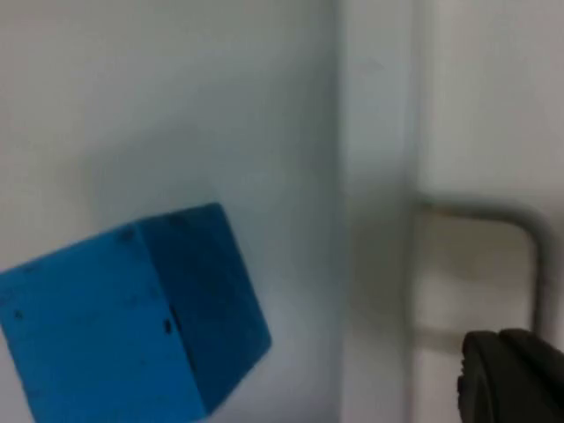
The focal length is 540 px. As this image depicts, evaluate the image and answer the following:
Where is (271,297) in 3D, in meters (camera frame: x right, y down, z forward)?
(-0.005, 0.025, 0.178)

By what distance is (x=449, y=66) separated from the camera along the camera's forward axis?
149 mm

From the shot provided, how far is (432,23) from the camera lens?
0.15m

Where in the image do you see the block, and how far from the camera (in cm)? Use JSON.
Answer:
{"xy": [123, 325], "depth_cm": 13.3}

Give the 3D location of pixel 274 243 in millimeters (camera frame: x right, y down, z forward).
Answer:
(-4, 7, 176)

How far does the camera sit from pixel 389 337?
0.16 m

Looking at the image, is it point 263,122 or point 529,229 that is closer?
point 529,229

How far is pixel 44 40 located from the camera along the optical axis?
0.21 m

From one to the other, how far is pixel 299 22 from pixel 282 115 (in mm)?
28

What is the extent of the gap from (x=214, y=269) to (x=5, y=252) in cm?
11.7

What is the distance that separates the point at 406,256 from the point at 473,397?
0.178 ft

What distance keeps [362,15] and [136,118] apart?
0.09 meters

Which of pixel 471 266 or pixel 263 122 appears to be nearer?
pixel 471 266

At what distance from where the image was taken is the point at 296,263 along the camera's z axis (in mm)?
173

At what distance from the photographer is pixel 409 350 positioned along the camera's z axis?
0.16 m

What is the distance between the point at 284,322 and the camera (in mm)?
177

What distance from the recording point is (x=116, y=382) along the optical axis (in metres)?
0.14

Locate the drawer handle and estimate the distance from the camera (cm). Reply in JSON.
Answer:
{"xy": [541, 256], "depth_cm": 14.4}

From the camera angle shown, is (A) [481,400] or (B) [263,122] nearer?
(A) [481,400]
